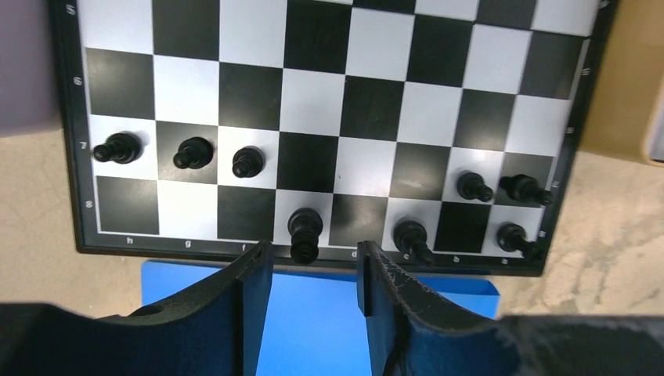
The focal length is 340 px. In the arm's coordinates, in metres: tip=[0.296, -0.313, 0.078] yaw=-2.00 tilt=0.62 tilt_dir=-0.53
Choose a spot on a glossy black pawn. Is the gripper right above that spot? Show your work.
Glossy black pawn: pixel (305, 222)
Going straight down, the gripper lands at: (318, 235)
Offset right in the picture ≈ -0.006 m
Offset up in the picture ≈ 0.002 m
Picture right, in the arm's axes = (cos(yaw), sin(yaw)) = (cos(-2.00), sin(-2.00)) = (-0.416, -0.909)
Picture up, in the arm's axes = (-sin(yaw), cos(yaw)) = (0.909, -0.416)
Move = offset right * picture right + offset up * picture up = -0.006 * (-0.416, -0.909) + 0.002 * (0.909, -0.416) = (0.004, 0.005) m
Target = tip + move = (0.296, -0.313) + (0.004, 0.005) = (0.300, -0.308) m
Distance to move = sqrt(0.004^2 + 0.005^2) = 0.006 m
Lined up (within 0.02 m)? 0.006 < 0.02, so yes
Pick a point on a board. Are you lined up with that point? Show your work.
Board: pixel (388, 95)
Going straight down, the gripper lands at: (318, 235)
Offset right in the picture ≈ 0.037 m
Offset up in the picture ≈ 0.068 m
Picture right, in the arm's axes = (cos(yaw), sin(yaw)) = (cos(-2.00), sin(-2.00)) = (-0.416, -0.909)
Picture up, in the arm's axes = (-sin(yaw), cos(yaw)) = (0.909, -0.416)
Move = offset right * picture right + offset up * picture up = 0.037 * (-0.416, -0.909) + 0.068 * (0.909, -0.416) = (0.046, -0.062) m
Target = tip + move = (0.296, -0.313) + (0.046, -0.062) = (0.342, -0.375) m
Distance to move = sqrt(0.046^2 + (-0.062)^2) = 0.077 m
Lined up (within 0.02 m)? 0.077 >= 0.02, so no
